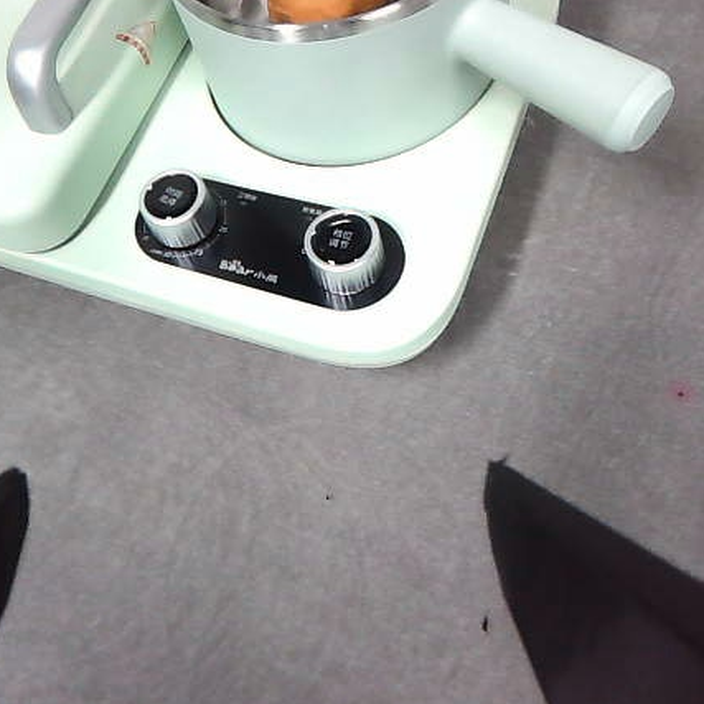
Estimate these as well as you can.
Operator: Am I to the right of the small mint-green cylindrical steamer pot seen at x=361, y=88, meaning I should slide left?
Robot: No.
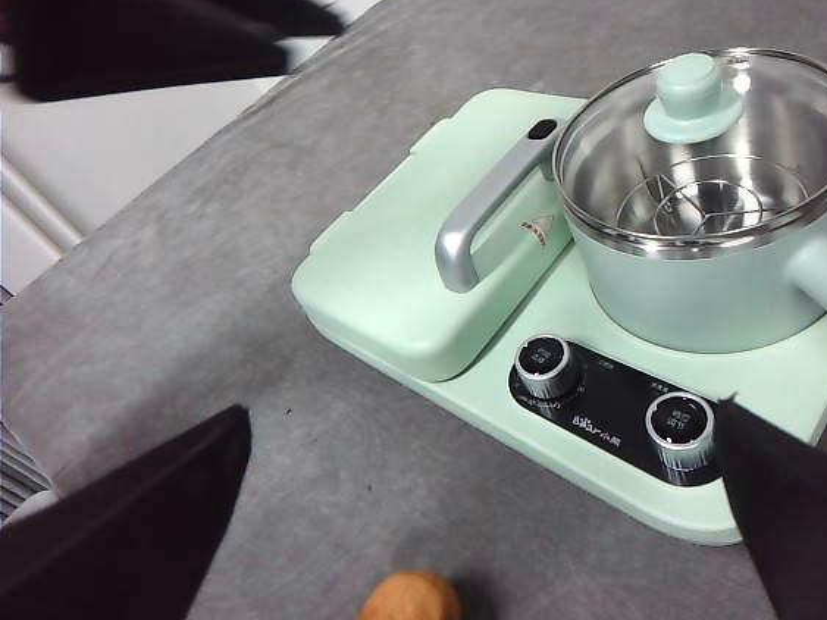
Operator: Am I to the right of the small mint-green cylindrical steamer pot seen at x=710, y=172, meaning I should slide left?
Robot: No.
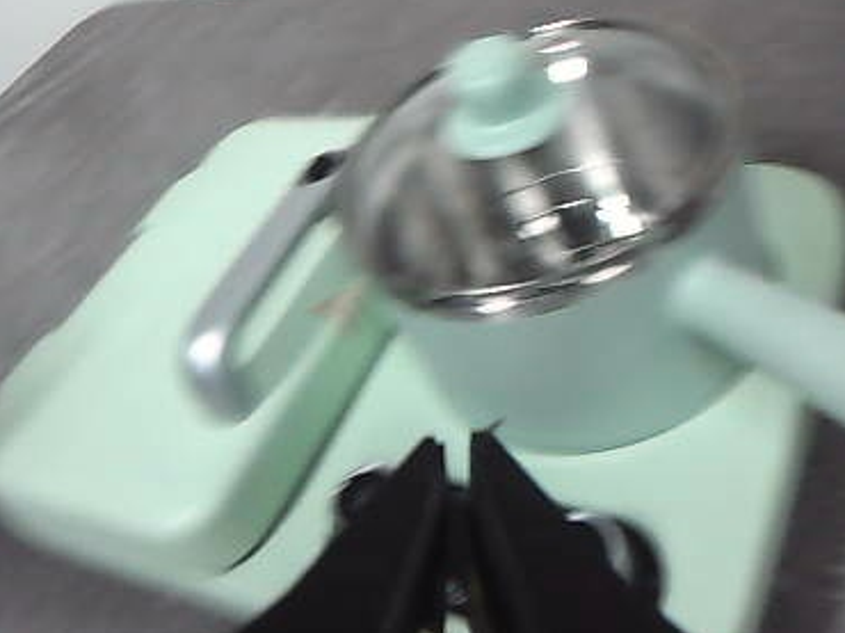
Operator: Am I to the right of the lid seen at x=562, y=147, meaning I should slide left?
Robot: No.
